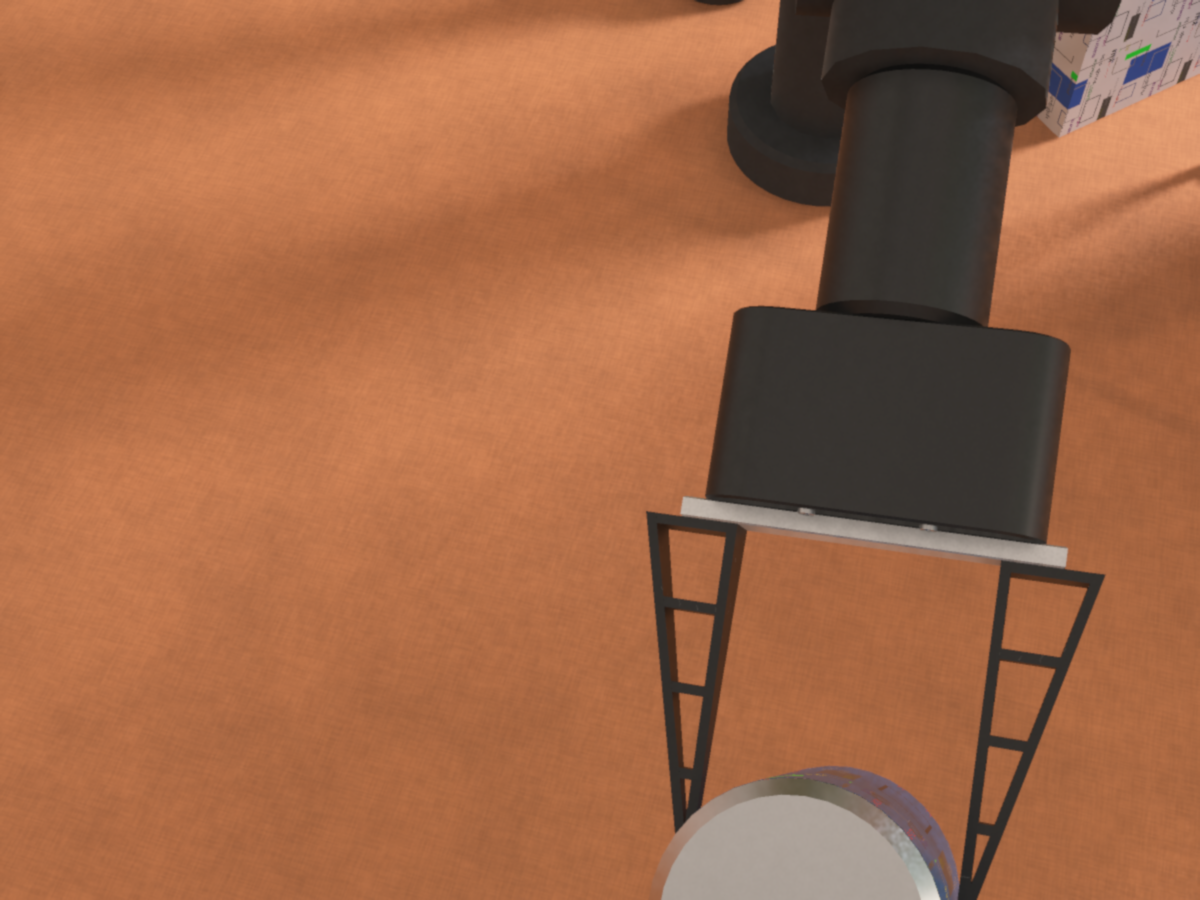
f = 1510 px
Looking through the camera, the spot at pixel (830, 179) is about eight hundred fifty-four millimetres away.
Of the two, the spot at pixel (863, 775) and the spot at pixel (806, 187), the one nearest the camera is the spot at pixel (863, 775).
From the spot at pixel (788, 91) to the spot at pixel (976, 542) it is four hundred eighty-six millimetres.
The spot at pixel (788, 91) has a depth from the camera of eight hundred forty-eight millimetres.
